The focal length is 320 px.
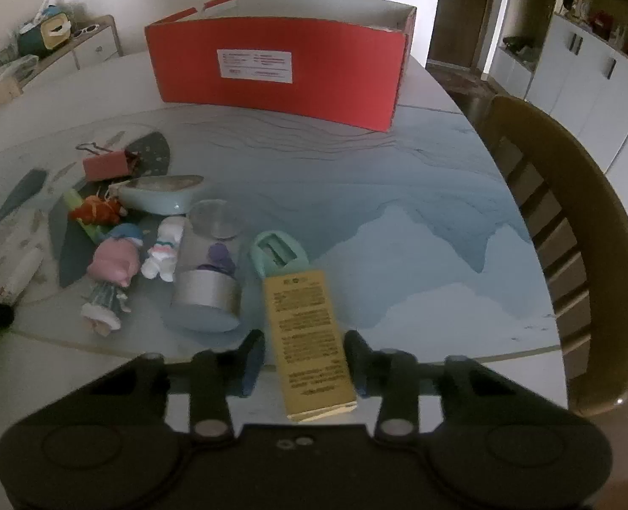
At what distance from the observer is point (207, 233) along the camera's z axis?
0.544ft

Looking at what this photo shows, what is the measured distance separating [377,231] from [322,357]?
4.23 inches

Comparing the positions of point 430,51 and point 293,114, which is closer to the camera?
point 293,114

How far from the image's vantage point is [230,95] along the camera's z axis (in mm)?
293

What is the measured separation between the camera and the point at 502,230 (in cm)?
21.4

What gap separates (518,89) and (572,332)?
2502mm

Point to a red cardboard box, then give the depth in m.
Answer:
(278, 73), 0.255 m

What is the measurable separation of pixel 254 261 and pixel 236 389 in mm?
81

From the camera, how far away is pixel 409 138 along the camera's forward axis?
0.278m

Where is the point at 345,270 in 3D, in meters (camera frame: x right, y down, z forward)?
(0.019, 0.009, 0.190)

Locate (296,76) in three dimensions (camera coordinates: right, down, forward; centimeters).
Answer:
(-1.5, -16.4, 25.5)

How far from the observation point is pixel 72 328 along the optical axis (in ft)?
0.508

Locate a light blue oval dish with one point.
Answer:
[159,195]

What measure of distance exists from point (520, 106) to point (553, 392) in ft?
1.218

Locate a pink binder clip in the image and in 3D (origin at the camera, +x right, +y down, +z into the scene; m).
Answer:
(106, 163), at (-0.178, -0.080, 0.221)

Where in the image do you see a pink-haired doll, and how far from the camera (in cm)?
(111, 271), 15.2 cm

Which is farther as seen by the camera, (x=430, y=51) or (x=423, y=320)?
(x=430, y=51)

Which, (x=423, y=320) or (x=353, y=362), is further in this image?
(x=423, y=320)

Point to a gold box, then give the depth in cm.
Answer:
[307,338], 13.1 cm

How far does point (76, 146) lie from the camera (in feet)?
0.911

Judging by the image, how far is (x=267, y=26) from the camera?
0.707 feet

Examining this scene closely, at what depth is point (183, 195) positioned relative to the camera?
18.4cm

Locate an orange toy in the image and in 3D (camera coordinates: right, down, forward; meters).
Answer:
(96, 211), at (-0.148, -0.031, 0.177)
